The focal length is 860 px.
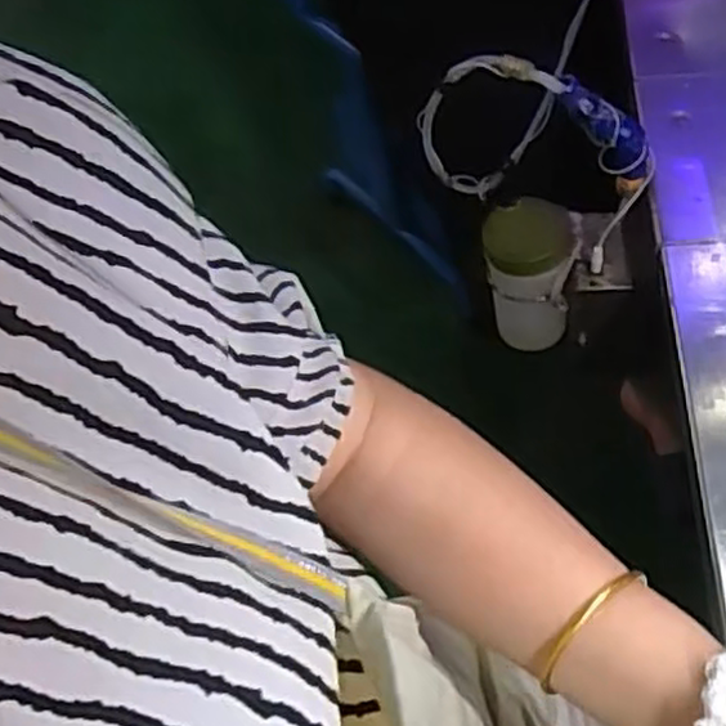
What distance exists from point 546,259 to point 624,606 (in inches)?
16.99

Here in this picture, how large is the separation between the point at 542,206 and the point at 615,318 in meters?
0.12

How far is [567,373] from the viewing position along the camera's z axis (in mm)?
1391

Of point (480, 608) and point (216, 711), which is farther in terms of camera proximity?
point (480, 608)

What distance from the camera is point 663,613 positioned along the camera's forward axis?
33.9 cm

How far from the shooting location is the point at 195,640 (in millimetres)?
209

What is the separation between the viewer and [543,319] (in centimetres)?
77.9

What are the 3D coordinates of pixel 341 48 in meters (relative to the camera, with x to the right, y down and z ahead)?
(-0.031, -0.475, 1.291)

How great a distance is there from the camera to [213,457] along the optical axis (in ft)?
0.76

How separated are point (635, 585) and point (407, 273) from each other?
1.20 meters

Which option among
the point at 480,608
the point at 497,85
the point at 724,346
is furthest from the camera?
the point at 497,85

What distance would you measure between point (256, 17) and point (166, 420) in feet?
4.21

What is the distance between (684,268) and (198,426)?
50.7 cm

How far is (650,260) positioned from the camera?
702mm

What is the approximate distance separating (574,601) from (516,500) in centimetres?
4.7

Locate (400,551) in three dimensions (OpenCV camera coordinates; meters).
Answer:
(0.018, 0.078, 0.376)

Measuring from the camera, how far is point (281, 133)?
1.54 m

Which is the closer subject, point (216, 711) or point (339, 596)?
point (216, 711)

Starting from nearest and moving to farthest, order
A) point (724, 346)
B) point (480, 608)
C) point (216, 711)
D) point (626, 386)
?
point (216, 711) → point (480, 608) → point (724, 346) → point (626, 386)

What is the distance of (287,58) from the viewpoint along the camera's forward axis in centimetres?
141.2

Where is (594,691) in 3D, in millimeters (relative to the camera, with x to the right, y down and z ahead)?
(93, 130, 347)

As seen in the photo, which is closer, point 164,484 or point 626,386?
point 164,484

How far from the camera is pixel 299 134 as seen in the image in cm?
152.0
